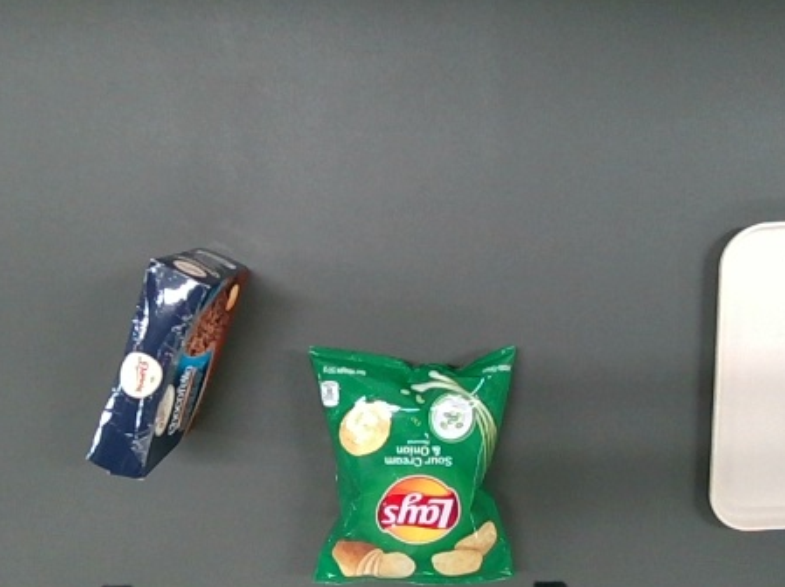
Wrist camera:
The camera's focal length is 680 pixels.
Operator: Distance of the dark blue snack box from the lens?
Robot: 44 centimeters
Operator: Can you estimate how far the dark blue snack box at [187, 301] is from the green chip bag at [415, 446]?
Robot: 20 centimeters
